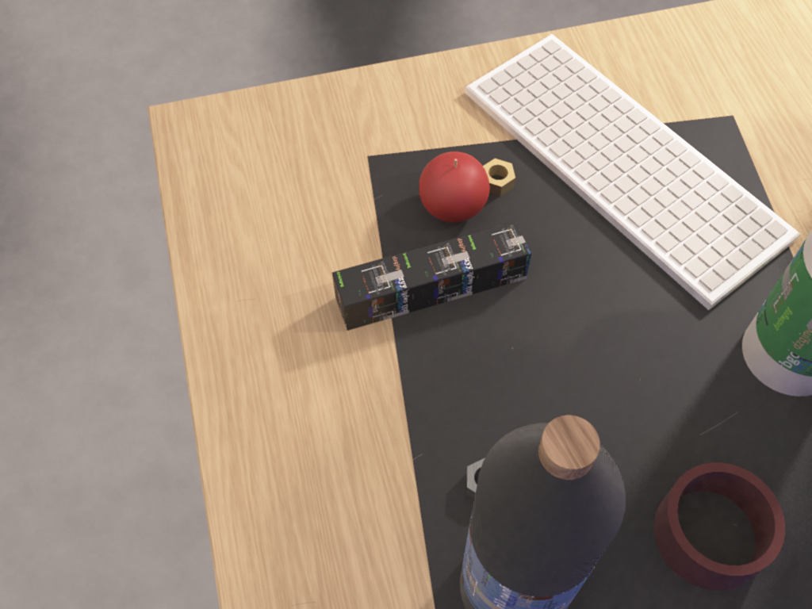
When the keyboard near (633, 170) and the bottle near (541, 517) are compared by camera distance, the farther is the keyboard.
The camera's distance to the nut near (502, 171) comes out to 95.0 centimetres.
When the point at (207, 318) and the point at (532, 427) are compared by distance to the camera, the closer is the point at (532, 427).
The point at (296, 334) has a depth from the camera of 86.2 centimetres.
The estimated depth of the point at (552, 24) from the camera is 201.3 centimetres.
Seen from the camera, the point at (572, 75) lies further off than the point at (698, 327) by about 14.5 centimetres.
